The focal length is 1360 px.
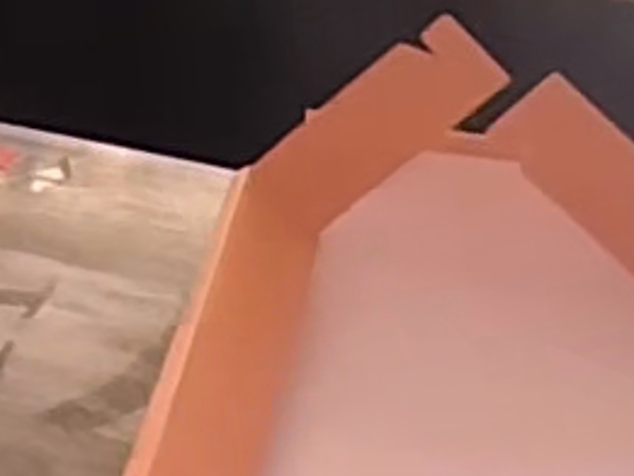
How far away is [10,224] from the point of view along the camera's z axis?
819 millimetres

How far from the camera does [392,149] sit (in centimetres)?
80.1

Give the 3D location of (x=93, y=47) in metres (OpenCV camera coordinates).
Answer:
(-0.303, -0.258, 1.815)

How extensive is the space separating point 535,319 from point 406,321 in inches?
2.88

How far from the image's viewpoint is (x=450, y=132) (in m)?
0.791

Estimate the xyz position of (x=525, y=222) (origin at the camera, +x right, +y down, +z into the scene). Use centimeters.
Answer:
(11.9, -1.0, 79.2)

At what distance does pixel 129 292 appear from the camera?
781mm

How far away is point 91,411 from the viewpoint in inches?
26.96

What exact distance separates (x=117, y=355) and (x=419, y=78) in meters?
0.239

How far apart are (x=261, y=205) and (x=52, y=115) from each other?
1177 mm

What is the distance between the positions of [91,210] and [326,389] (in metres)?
0.186

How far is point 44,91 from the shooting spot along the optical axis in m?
1.873

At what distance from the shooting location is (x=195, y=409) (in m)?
0.612

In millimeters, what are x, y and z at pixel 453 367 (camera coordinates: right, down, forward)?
(77, 74, 800)

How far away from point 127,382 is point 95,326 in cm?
5.3

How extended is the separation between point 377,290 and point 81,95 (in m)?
1.107

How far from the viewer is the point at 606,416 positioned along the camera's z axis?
76.4 centimetres

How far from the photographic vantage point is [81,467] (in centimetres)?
64.8
